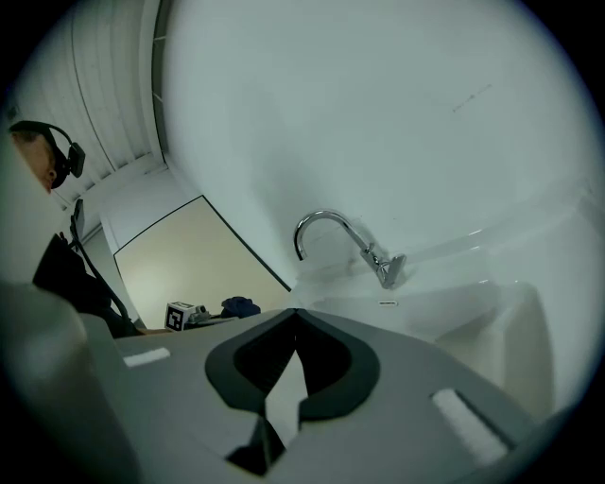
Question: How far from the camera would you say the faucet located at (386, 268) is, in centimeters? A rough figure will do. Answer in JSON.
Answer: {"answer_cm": 29}

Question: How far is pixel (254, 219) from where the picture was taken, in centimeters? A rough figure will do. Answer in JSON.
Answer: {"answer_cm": 73}

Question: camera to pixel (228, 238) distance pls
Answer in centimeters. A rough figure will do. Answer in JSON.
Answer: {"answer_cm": 102}

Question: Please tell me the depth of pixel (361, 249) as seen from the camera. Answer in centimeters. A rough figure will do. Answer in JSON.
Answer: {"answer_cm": 33}

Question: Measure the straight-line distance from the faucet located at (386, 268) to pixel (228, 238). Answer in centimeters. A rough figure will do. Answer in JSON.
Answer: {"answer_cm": 104}

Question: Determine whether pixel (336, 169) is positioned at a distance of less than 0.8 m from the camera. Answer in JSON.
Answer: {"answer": true}

